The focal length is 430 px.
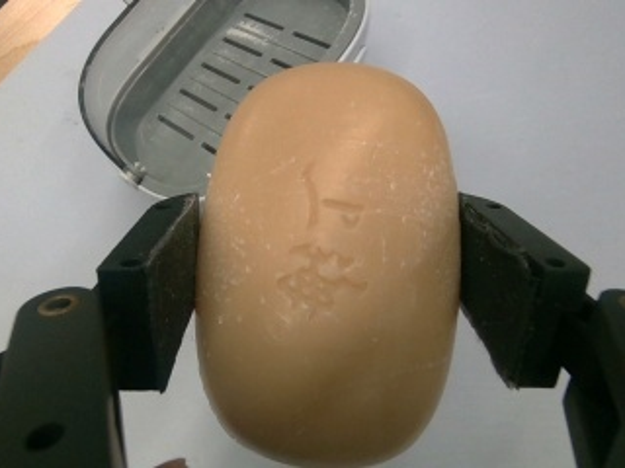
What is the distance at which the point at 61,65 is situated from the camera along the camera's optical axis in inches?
9.07

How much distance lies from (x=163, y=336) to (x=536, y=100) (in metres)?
0.213

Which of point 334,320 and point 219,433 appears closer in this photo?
point 334,320

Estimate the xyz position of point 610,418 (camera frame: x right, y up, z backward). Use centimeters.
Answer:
(4.5, -2.8, -6.6)

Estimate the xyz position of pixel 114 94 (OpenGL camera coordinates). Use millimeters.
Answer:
(-87, 61, -181)

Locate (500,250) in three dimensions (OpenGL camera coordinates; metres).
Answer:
(0.037, -0.003, -0.084)

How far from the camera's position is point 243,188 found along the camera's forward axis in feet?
0.300

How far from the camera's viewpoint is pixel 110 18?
0.236m

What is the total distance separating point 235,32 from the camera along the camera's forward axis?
0.200 m

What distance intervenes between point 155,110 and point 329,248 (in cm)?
14.7

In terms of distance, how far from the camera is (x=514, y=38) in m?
0.222

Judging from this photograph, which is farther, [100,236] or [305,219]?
[100,236]

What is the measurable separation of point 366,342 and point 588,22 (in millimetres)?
232

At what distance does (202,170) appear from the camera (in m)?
0.174

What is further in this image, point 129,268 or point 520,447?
point 520,447

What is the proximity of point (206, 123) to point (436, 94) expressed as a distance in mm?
117

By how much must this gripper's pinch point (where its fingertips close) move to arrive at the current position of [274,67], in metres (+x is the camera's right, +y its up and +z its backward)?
(-0.018, 0.071, -0.083)

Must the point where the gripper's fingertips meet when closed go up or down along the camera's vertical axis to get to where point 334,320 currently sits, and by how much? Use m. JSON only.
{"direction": "down", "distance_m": 0.021}

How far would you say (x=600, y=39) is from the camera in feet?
0.720

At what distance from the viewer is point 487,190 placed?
206 millimetres

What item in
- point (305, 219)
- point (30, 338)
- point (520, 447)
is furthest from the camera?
point (520, 447)

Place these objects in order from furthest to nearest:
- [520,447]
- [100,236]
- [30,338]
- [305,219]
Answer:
1. [100,236]
2. [520,447]
3. [305,219]
4. [30,338]

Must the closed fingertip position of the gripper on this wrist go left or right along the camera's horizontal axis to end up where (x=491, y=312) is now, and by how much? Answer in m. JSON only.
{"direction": "right", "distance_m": 0.036}

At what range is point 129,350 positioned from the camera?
7.5cm

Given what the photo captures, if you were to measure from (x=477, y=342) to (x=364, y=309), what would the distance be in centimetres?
13.3

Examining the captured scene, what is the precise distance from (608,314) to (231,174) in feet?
0.246

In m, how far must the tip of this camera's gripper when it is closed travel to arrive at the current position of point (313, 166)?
0.022
